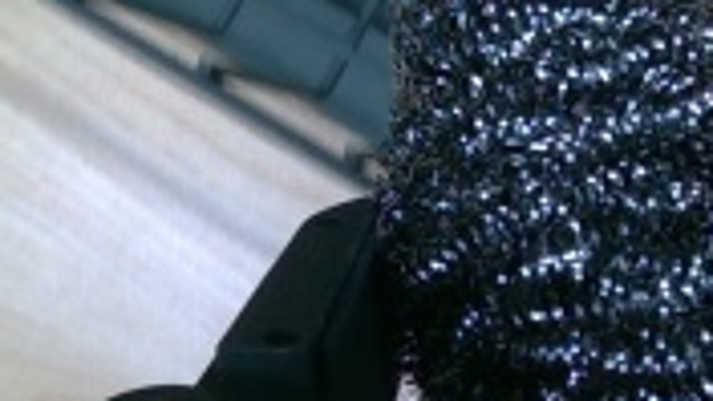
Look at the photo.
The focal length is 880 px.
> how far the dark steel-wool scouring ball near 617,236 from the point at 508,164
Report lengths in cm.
1.1 centimeters
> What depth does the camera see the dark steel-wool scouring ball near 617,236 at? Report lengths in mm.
67 millimeters
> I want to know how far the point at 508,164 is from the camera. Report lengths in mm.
71 millimeters
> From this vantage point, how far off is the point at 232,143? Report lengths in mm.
251 millimeters
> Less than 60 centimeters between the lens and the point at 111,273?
yes
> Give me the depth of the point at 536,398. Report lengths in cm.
6.9 centimeters
